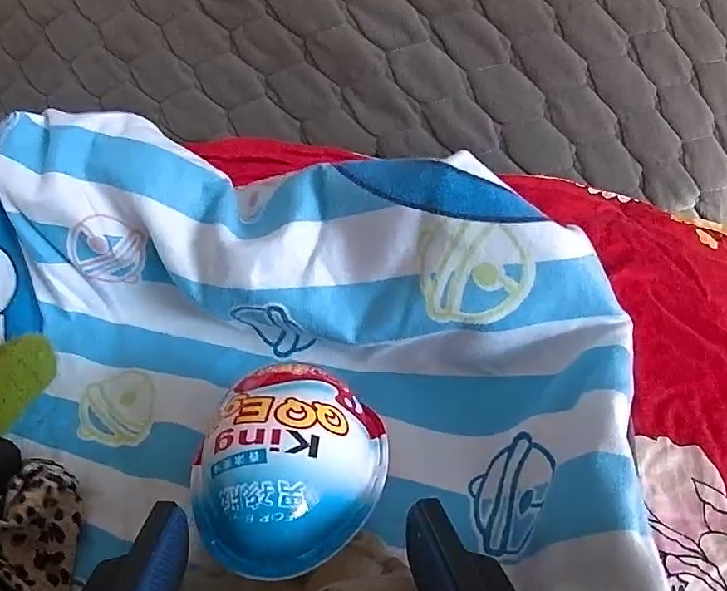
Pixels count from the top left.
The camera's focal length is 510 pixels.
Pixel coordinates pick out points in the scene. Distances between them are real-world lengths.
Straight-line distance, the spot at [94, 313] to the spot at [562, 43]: 39 centimeters.
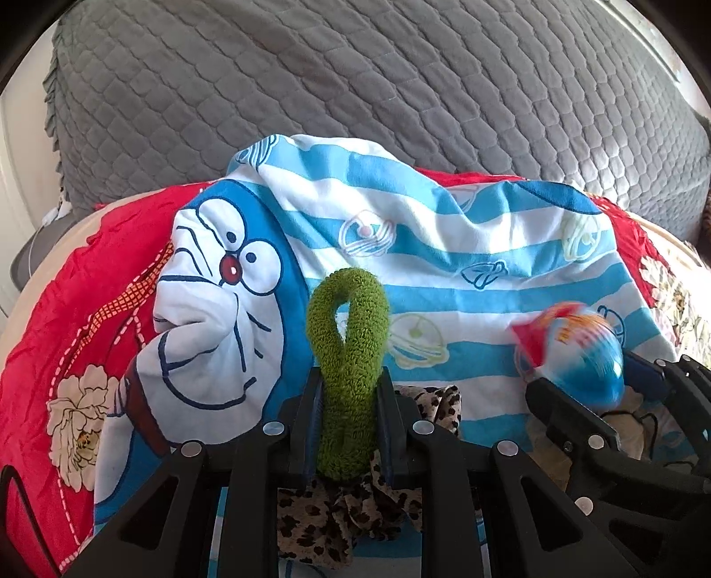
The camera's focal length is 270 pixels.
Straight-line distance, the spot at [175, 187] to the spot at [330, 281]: 29 centimeters.
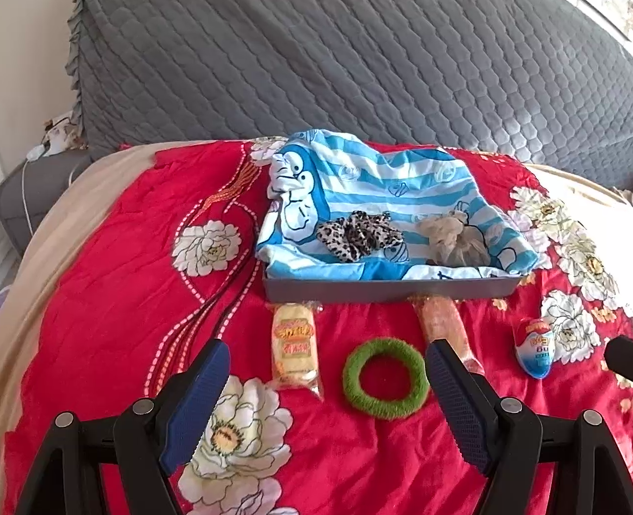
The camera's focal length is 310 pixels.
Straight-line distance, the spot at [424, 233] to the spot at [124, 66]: 72 centimeters.
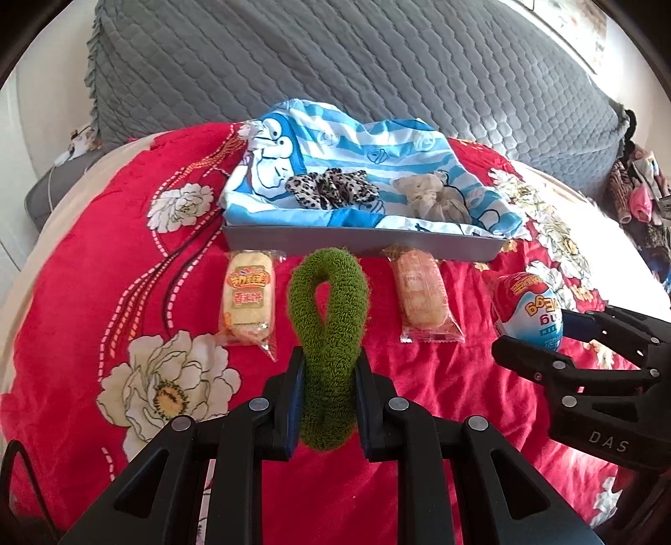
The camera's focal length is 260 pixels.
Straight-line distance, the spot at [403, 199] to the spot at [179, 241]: 27 centimeters.
